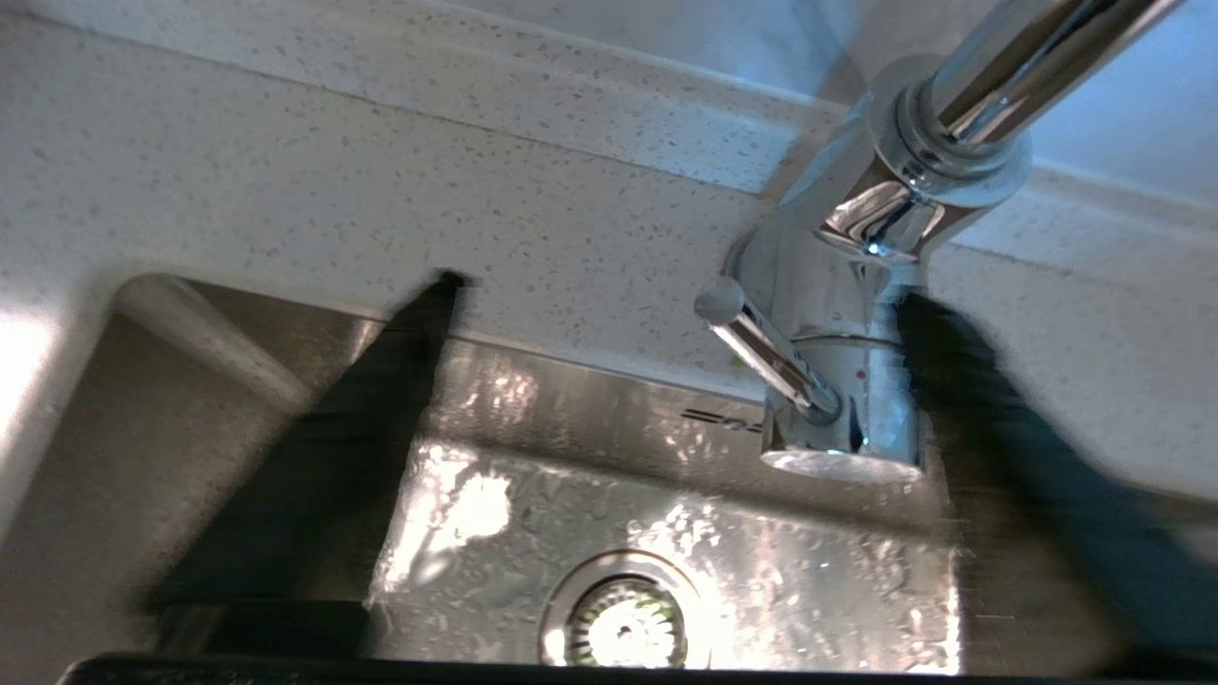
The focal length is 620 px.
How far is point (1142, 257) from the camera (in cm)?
25.5
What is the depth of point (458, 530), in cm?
40.7
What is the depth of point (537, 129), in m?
0.250
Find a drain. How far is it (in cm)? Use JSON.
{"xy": [619, 621], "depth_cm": 40.3}
